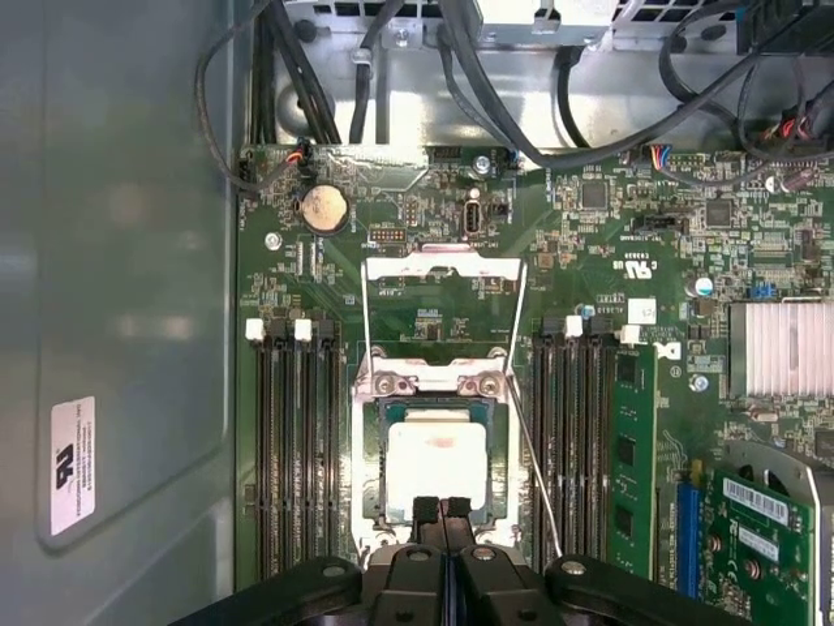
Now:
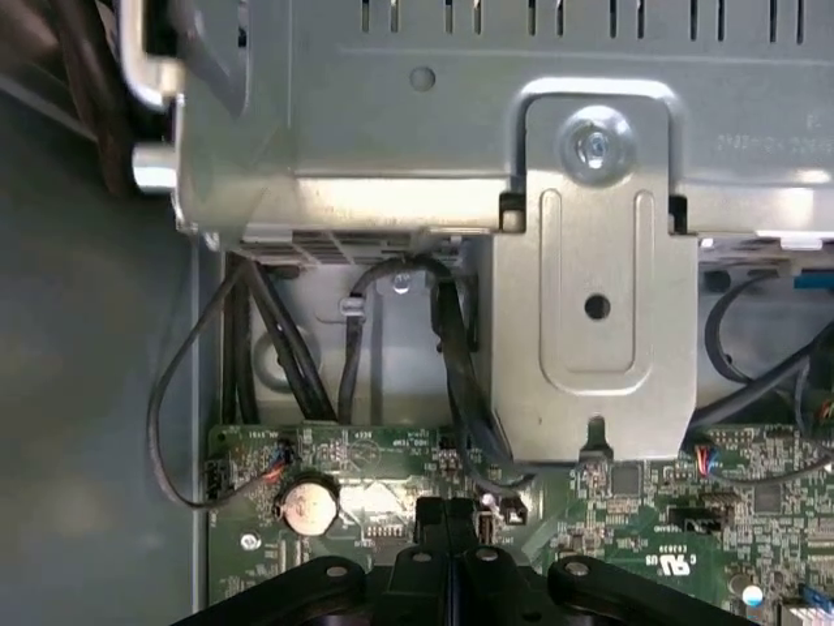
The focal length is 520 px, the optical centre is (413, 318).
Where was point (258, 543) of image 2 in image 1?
[280, 242]
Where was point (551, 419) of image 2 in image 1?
out of view
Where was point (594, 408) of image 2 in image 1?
out of view
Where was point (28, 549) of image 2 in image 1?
[119, 56]
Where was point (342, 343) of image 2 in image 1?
[351, 94]
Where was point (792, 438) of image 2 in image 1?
[739, 162]
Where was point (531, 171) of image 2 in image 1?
out of view
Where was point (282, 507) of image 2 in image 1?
[300, 205]
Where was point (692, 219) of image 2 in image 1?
out of view
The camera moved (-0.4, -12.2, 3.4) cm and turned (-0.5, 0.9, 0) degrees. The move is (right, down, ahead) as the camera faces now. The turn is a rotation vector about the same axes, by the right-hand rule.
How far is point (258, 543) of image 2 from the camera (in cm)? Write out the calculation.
Same point in image 1: (280, 242)
Lens distortion: small
With the camera's turn undone = (280, 242) rotated by (0.5, -0.9, 0) degrees = (271, 237)
Disparity in y = 237 − 543 = -306 px
Pixels from centre = 237 − 318 = -81 px
Depth = (focal length × move down − pixels from centre × move ahead) ÷ disparity = (520 × (-12.2) − (-81) × 3.4) ÷ (-306) = (-6344 − (-275.4)) ÷ (-306) = -6068.6 ÷ (-306) = 19.8 cm
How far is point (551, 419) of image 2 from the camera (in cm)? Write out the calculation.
Same point in image 1: out of view, so can't triangulate
Estimated depth ≈ 11.8 cm
